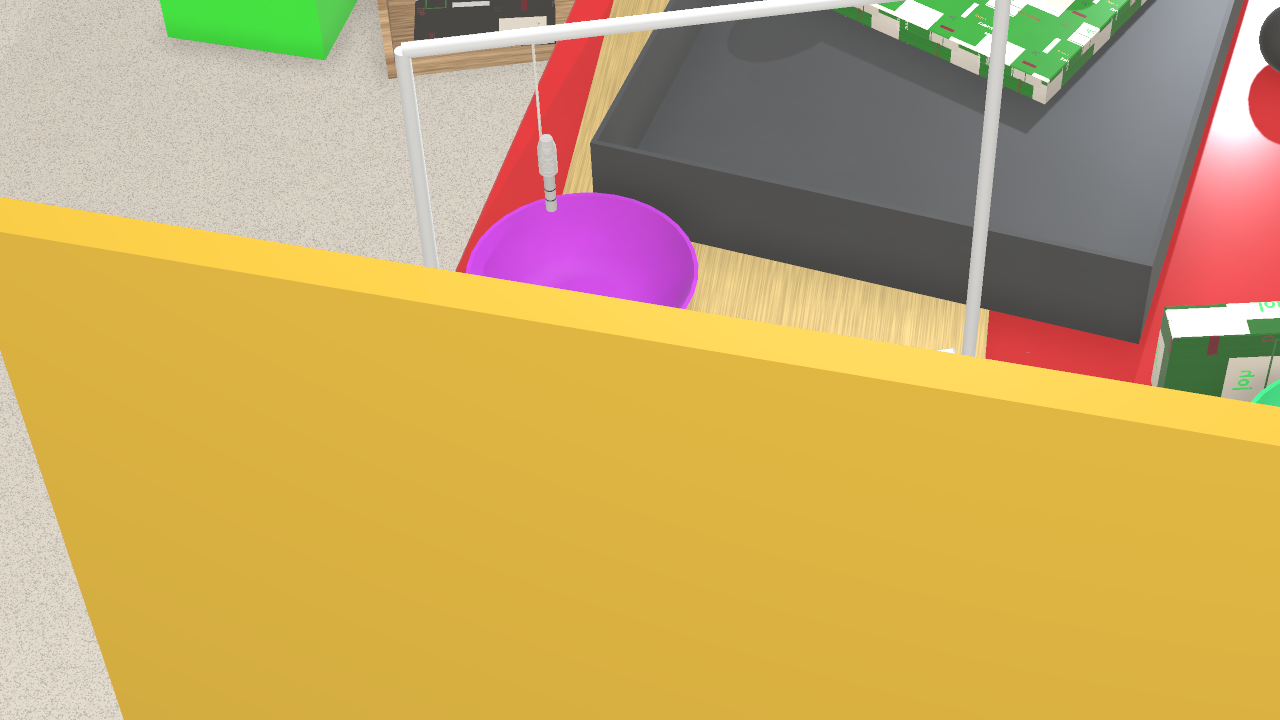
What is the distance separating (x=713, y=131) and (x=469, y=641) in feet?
2.434

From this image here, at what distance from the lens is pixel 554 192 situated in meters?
1.357

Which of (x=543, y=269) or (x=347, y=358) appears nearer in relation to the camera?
(x=347, y=358)

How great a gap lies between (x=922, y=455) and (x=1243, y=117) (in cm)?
93.3

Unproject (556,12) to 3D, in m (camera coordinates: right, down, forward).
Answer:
(-0.117, -0.486, 3.332)

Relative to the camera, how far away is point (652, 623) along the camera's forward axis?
1.087m

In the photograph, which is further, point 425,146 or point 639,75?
point 425,146

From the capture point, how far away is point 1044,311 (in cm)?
164.7

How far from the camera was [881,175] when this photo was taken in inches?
69.23

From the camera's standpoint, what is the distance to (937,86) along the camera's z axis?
182.5 centimetres

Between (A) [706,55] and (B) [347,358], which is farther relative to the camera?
(A) [706,55]

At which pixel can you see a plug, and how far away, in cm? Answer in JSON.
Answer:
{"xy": [548, 169], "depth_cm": 133.9}

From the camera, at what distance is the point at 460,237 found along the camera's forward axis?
3.046m

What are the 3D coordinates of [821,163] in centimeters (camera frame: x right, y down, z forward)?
(13.5, -14.6, 177.0)

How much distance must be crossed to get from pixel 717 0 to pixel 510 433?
95.3 cm

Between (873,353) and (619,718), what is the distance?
0.293 metres

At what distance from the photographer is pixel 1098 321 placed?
1.636m

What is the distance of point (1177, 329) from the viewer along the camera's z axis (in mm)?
1548
